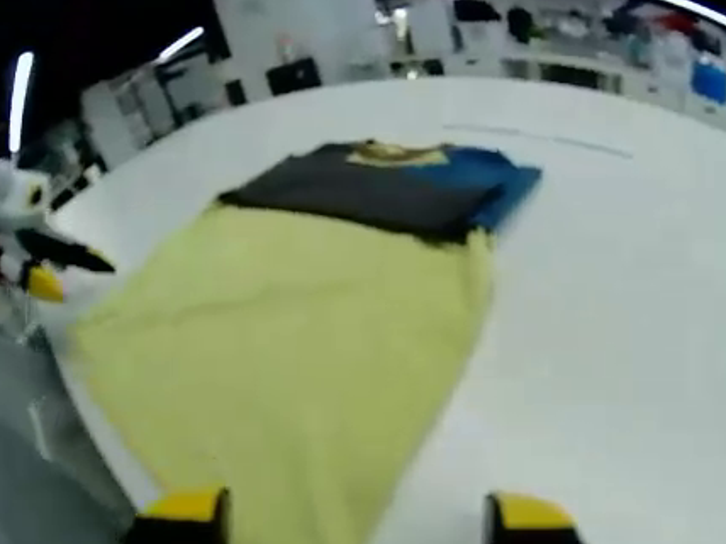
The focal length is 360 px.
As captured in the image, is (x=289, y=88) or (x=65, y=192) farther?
(x=65, y=192)

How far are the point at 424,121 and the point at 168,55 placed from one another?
5.69 meters

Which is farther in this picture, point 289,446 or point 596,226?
point 596,226

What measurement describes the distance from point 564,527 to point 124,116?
6.42 m

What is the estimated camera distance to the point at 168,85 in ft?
14.91

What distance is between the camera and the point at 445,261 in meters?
0.23

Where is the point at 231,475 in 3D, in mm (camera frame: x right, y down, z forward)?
(-62, 95, 140)

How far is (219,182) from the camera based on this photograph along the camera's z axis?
0.52m

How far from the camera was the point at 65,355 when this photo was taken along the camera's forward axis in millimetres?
252

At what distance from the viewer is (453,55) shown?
2.09 meters

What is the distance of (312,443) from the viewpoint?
5.82 inches

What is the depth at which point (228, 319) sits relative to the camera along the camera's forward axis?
234 mm

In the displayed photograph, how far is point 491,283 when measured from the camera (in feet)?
0.68

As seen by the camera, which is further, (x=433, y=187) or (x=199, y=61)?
(x=199, y=61)

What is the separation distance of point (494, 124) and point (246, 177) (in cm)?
38.6

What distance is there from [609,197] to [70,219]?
1.20 meters

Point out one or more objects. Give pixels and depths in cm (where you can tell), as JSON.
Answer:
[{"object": "yellow-green sheet", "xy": [284, 365], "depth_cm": 19.0}, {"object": "dark folded garment", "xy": [377, 187], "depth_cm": 34.4}, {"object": "white table", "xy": [674, 331]}]

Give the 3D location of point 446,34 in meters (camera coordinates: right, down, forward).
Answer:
(0.599, -1.721, 2.088)
